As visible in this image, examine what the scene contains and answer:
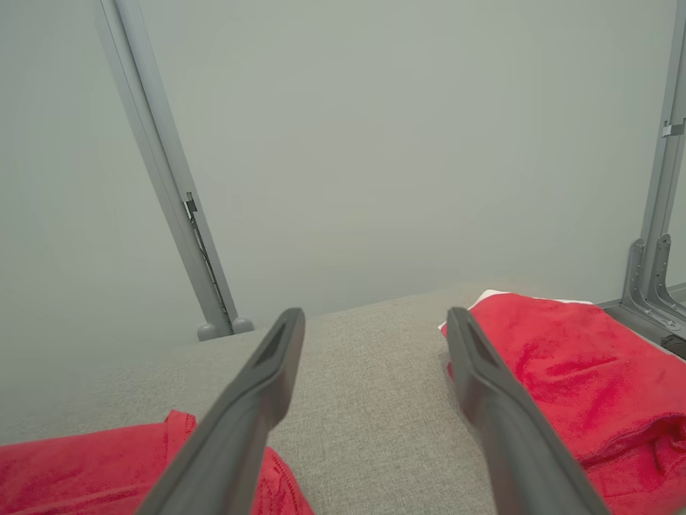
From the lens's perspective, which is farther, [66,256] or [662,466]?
[66,256]

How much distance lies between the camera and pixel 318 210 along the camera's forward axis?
689 millimetres

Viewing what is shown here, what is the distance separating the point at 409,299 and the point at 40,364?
0.752 metres

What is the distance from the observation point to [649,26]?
0.643 m

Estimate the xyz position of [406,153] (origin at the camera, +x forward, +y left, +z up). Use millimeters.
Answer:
(674, -118, 193)

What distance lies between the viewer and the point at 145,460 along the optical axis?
0.222 metres

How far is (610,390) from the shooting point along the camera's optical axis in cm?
19.0

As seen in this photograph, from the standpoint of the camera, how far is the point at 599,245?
2.565ft

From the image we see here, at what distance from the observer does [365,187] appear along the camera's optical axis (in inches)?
26.98

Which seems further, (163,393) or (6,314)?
(6,314)

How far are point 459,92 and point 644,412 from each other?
0.614 metres

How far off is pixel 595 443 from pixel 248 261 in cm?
63.1

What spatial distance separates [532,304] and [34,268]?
2.626 ft

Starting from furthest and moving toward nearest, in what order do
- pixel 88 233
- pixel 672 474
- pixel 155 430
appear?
pixel 88 233 > pixel 155 430 > pixel 672 474

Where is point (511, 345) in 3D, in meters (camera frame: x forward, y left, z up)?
(0.226, -0.113, -0.059)

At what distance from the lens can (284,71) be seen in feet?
2.011

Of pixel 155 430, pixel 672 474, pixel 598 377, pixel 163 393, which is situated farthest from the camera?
pixel 163 393

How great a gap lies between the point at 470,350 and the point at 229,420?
0.055 meters

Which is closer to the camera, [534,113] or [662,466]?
[662,466]

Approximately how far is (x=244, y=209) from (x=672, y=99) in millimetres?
889

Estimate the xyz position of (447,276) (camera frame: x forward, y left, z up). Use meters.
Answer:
(0.763, -0.229, -0.042)

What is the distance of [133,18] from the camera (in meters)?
0.569

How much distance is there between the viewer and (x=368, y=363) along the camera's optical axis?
31.1 cm
